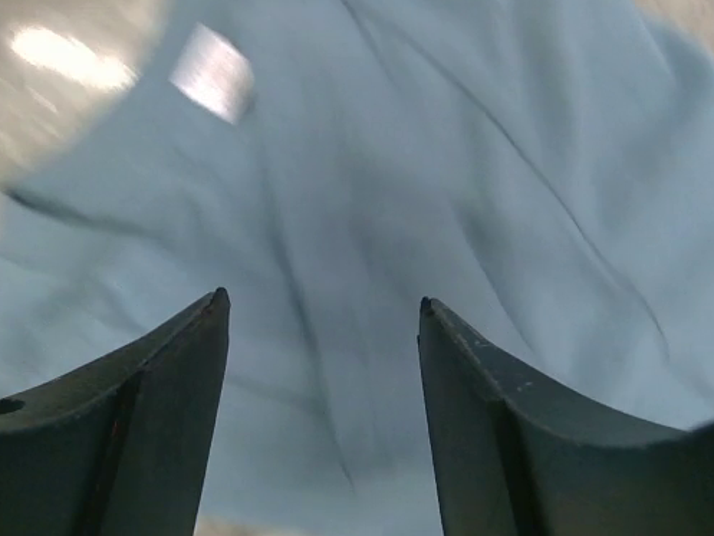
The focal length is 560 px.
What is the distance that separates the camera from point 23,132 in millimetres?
203

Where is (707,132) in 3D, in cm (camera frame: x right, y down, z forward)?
(16.6, -6.4, 26.4)

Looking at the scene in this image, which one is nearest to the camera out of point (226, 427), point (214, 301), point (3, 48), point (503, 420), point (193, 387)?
point (503, 420)

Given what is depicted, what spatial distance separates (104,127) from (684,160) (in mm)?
257

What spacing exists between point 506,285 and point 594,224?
0.050m

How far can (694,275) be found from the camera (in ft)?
0.912

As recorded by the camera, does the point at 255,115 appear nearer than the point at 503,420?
No

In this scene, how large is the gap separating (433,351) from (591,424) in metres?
0.061

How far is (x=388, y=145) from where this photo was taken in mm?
233

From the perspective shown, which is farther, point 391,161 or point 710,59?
point 710,59

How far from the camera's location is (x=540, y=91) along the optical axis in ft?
0.795

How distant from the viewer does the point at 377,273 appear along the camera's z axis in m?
0.243

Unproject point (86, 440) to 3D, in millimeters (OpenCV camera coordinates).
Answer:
(-34, 22, 70)

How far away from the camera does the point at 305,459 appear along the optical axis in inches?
9.99

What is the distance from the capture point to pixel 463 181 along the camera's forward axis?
0.798 ft

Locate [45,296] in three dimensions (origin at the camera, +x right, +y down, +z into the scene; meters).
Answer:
(-0.122, 0.011, 0.217)

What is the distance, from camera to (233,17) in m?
0.210

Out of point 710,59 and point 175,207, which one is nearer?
point 175,207

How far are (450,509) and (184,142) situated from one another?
0.166m

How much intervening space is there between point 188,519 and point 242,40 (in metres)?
0.170

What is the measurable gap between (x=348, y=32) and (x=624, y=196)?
147mm

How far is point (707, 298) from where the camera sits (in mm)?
282

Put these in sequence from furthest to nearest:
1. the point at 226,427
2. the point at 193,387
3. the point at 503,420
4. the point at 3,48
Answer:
1. the point at 226,427
2. the point at 3,48
3. the point at 193,387
4. the point at 503,420
